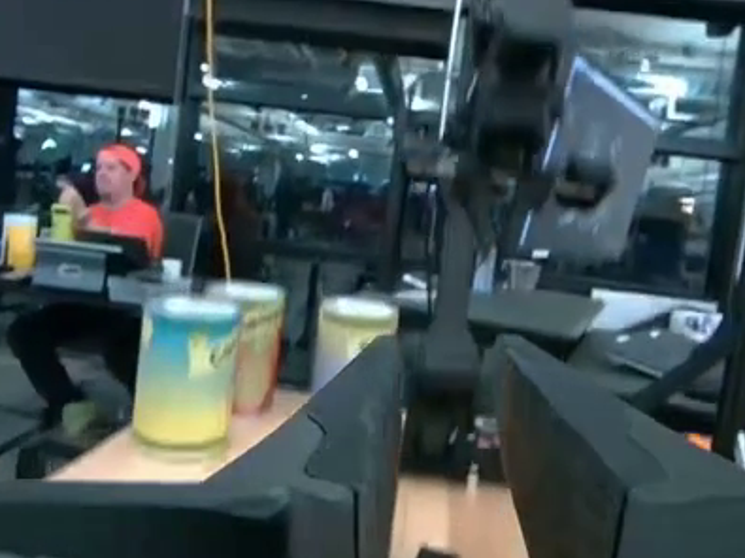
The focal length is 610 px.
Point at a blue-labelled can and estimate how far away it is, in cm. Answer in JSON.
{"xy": [187, 336], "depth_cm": 39.7}
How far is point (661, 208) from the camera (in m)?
3.381
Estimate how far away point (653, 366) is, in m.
1.142
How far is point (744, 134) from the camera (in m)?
3.220
